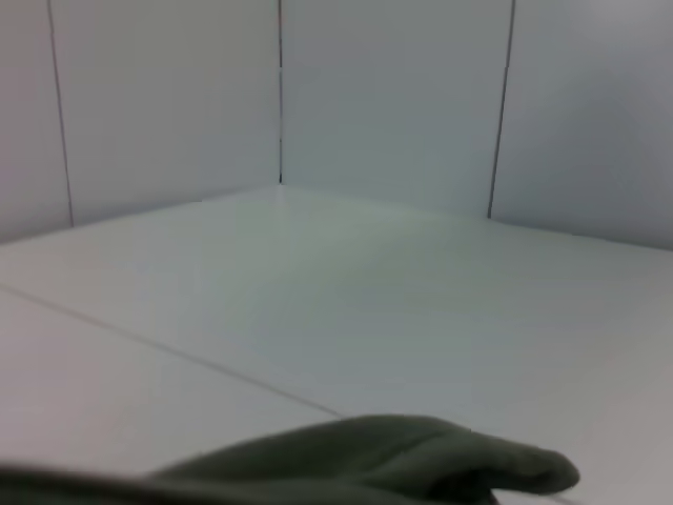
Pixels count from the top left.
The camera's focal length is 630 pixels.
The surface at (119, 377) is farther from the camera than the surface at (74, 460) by 0.099 m.
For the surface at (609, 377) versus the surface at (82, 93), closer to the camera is the surface at (609, 377).
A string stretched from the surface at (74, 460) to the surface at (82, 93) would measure 0.609 m.
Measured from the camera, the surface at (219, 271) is 0.708 m away.
